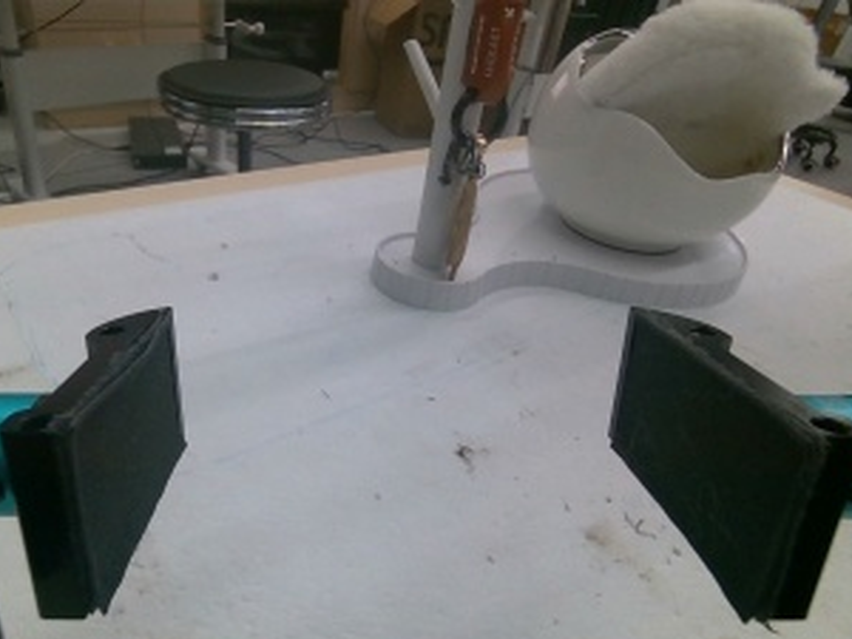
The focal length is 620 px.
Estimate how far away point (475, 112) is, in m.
0.27
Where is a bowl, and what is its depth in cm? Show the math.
Pixel: (629, 194)
Endpoints: (541, 91), (737, 222)
Span in pixels = √((737 − 541)² + (222 − 91)²) = 236 px
Physical span ≈ 12.6 cm
Depth = focal length × physical span / span in pixels = 620 × 12.6 / 236 = 33.1 cm
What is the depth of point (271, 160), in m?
2.20
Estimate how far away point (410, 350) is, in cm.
27.3
